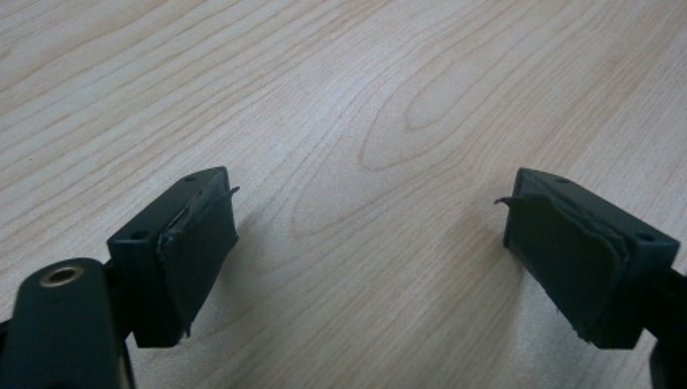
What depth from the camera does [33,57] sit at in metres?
0.133

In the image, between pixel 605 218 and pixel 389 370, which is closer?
pixel 605 218

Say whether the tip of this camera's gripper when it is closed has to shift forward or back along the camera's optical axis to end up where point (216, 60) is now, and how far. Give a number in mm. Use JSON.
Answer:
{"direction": "forward", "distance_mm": 21}

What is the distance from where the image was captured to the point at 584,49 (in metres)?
0.137

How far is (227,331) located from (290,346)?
1.8cm

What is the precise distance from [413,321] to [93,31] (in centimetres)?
16.2

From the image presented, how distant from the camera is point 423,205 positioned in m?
0.111

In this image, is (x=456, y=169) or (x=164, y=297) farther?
(x=456, y=169)

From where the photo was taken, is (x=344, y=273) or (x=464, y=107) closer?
(x=344, y=273)

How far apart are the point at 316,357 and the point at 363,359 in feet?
0.043

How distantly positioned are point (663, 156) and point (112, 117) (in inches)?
7.54

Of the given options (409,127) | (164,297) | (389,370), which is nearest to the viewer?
(164,297)

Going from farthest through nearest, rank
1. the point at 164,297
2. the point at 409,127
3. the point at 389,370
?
the point at 409,127, the point at 389,370, the point at 164,297

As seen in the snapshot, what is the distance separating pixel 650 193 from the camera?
0.375 ft

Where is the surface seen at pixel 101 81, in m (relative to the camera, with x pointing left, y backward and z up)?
(0.090, -0.129, 0.042)

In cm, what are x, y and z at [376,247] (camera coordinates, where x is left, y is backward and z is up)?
(-1.0, -10.7, -1.6)

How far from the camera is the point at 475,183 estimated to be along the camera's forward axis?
0.377ft

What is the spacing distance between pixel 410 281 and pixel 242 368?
0.174ft

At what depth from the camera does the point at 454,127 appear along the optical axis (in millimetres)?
122

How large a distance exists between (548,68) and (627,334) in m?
0.102

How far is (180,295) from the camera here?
0.069 metres

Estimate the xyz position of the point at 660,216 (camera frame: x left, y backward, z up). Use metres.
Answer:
(-0.101, -0.111, -0.007)

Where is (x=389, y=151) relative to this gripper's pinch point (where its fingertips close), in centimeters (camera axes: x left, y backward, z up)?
(-0.5, -0.6, 1.6)

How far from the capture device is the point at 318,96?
126mm

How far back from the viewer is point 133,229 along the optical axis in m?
0.065

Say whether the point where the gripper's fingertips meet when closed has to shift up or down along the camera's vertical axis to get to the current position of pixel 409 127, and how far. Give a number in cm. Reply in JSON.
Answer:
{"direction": "up", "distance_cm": 2.5}

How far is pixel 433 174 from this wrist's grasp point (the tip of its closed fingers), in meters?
0.022
